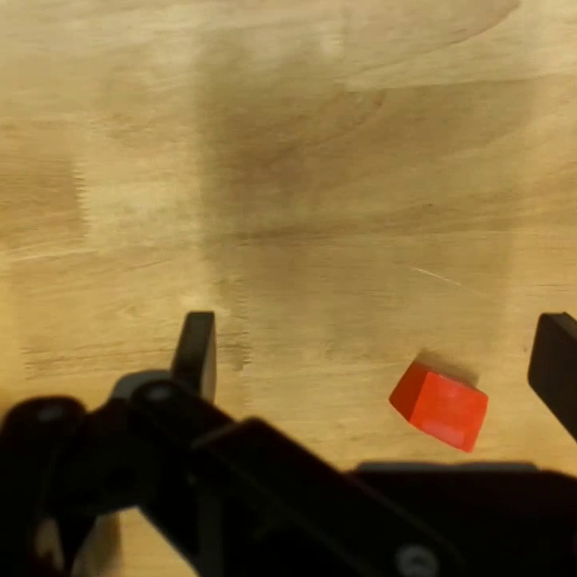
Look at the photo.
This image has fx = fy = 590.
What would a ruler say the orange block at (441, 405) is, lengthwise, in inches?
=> Approximately 2.0 inches.
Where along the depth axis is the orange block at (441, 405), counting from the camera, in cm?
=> About 32.2 centimetres from the camera.
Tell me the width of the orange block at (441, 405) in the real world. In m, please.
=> Best guess: 0.033 metres.
